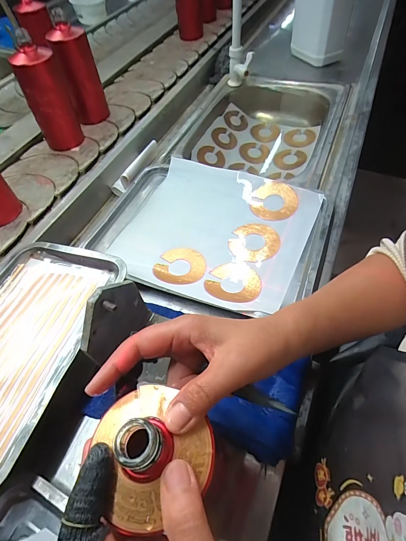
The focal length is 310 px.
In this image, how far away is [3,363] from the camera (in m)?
0.38

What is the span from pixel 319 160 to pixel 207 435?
1.916 ft

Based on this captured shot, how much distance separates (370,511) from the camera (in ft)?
0.81

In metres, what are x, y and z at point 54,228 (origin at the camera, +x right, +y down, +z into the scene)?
(-0.266, -0.075, 0.554)

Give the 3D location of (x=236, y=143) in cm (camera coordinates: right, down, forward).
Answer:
(8.4, -31.6, 77.2)

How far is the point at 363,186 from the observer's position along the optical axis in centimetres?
114.1

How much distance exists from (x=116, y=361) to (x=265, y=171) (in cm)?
61.6

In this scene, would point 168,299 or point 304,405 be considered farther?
point 168,299

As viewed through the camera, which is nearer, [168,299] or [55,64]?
[168,299]

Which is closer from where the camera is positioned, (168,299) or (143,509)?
(143,509)

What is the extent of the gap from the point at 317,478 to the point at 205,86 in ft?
3.21

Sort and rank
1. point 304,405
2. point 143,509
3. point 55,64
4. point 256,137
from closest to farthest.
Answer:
1. point 143,509
2. point 304,405
3. point 55,64
4. point 256,137

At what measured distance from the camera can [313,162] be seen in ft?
2.04

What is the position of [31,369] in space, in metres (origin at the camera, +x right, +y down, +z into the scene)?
(-0.209, 0.121, 0.377)

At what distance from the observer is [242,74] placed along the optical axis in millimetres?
844

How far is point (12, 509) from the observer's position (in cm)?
32.8

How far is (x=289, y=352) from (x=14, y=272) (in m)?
0.43

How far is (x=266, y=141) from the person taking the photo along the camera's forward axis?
2.533 feet

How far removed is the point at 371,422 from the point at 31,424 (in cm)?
32.9

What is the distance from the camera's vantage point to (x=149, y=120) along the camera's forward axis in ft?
2.38

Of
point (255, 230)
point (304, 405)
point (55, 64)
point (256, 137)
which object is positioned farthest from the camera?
point (256, 137)

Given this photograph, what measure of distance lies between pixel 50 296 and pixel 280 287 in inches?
13.19

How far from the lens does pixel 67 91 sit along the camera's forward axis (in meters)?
0.68
